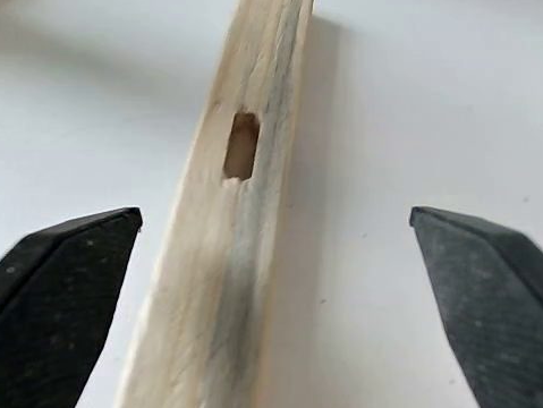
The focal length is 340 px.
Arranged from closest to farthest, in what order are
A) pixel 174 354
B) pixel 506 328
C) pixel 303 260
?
pixel 506 328
pixel 174 354
pixel 303 260

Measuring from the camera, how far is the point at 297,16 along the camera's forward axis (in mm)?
146

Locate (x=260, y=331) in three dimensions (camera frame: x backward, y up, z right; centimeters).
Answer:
(-9.5, -3.5, -0.3)

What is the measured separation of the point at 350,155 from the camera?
0.469 ft

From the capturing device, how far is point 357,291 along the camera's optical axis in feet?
0.392

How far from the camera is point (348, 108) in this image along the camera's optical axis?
154 mm

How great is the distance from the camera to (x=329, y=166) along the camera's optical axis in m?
0.140

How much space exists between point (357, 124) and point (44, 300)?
0.129 m

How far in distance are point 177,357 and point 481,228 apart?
0.079 m

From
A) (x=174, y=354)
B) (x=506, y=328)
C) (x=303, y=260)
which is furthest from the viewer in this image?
(x=303, y=260)

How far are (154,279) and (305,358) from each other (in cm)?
5.3

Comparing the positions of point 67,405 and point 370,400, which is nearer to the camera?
point 67,405

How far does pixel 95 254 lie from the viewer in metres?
0.079

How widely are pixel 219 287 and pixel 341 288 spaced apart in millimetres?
45

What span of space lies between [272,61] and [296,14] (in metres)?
0.030

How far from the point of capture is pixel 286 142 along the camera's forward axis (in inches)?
4.72

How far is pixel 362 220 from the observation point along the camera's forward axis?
0.131 metres

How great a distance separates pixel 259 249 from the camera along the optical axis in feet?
0.340

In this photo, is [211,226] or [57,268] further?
[211,226]

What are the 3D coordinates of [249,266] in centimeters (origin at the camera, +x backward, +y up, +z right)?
(-10.1, -1.8, -0.6)

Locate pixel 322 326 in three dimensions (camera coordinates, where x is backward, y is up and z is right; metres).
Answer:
(-0.114, -0.041, 0.017)

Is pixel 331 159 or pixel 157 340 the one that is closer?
pixel 157 340
